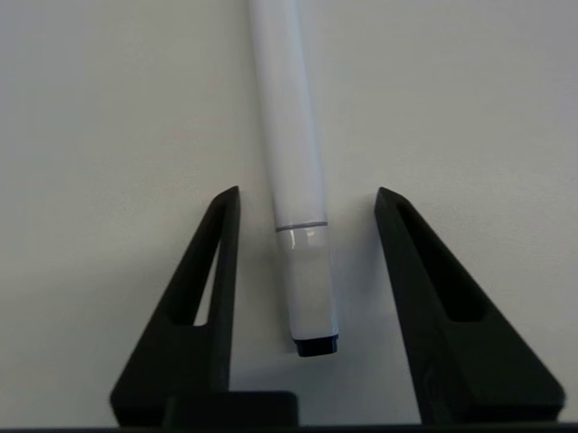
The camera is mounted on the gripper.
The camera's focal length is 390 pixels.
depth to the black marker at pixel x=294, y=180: 4.8in
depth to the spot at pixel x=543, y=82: 5.8in
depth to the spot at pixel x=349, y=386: 4.9in
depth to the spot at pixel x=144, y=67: 5.6in
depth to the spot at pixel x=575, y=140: 5.6in
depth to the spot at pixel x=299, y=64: 5.2in
